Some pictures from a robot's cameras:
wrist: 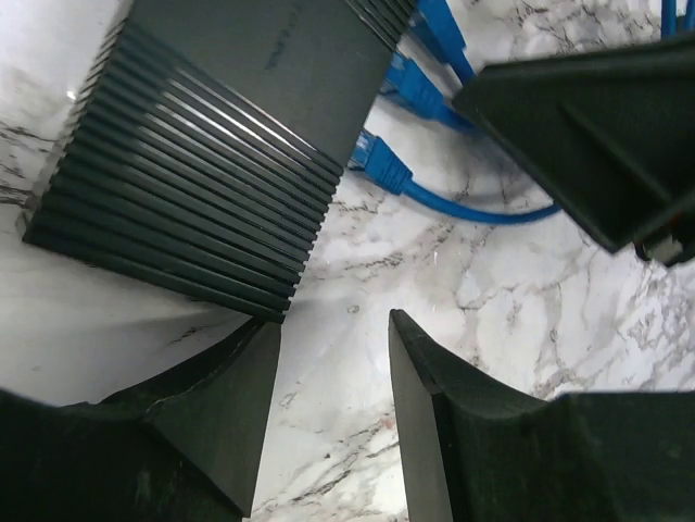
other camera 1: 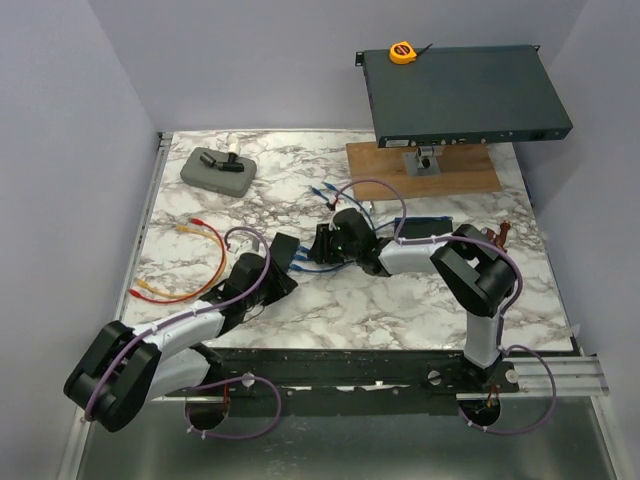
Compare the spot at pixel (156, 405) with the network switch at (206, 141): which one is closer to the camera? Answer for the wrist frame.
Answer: the spot at pixel (156, 405)
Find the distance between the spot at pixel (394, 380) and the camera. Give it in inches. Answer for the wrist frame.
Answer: 5.1 inches
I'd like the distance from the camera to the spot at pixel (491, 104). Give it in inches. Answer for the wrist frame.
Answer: 6.0 inches
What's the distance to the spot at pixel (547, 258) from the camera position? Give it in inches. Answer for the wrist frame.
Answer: 10.5 inches
